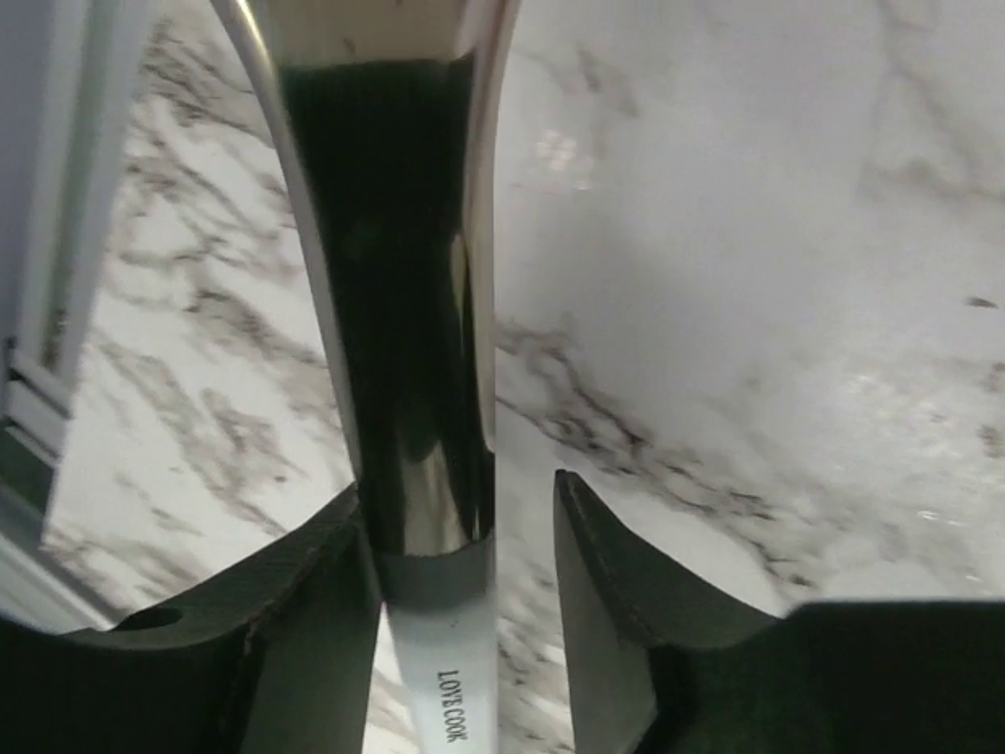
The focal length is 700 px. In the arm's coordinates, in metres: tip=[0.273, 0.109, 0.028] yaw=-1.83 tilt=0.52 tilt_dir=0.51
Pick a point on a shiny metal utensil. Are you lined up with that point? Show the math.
Shiny metal utensil: pixel (403, 324)
Where the gripper would land: (500, 445)
Error right in the image: about 0.008 m (measured in the arm's xy plane; from this camera angle, the point appears left of the landing spot)
Error up in the image: about 0.054 m
Image right, in the arm's axes = (cos(yaw), sin(yaw)) = (cos(-1.83), sin(-1.83)) = (-0.256, -0.967)
Image up, in the arm's axes = (-sin(yaw), cos(yaw)) = (0.967, -0.256)
Move = error right * image right + error up * image up = 0.008 * (-0.256, -0.967) + 0.054 * (0.967, -0.256) = (0.050, -0.022) m
Goal = tip + move = (0.273, 0.109) + (0.050, -0.022) = (0.323, 0.087) m
Length of the move = sqrt(0.050^2 + (-0.022)^2) = 0.055 m
Lined up (within 0.02 m)? 0.055 >= 0.02, so no
